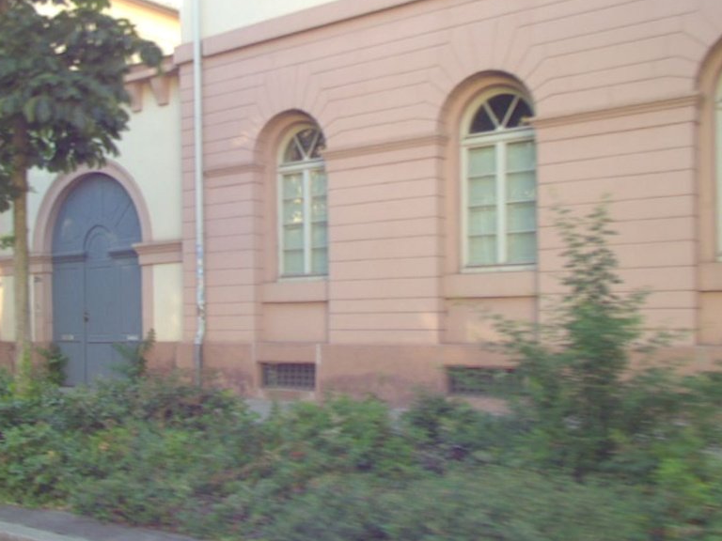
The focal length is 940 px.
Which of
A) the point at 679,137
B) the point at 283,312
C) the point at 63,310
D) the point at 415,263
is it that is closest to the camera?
the point at 679,137

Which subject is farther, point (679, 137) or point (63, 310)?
point (63, 310)

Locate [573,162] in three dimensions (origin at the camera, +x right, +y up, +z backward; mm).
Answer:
(2412, 1202, -11482)

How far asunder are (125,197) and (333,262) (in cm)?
520

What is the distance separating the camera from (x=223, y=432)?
8.43m

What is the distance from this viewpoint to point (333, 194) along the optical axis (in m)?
13.3

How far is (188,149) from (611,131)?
259 inches

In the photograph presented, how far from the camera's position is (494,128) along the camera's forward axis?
50.2ft

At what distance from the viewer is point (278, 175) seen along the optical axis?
14363 millimetres

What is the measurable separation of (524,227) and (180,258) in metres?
5.86

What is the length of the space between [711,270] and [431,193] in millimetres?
3424

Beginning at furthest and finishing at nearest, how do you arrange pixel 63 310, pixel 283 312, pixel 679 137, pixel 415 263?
pixel 63 310 → pixel 283 312 → pixel 415 263 → pixel 679 137

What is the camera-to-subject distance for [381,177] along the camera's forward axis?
12.8 m

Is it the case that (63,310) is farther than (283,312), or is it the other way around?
(63,310)

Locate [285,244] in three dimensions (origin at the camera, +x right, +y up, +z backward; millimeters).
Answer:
(-1184, 379, -14348)

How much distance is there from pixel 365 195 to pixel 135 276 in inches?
210

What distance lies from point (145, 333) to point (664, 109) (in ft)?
29.3

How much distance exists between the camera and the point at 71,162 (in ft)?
34.2

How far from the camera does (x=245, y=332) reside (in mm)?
14082

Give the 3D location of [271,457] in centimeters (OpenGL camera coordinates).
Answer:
(-77, -154, -788)

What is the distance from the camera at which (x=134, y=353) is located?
52.3 feet

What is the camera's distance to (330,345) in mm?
13393

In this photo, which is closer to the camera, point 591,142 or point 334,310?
point 591,142
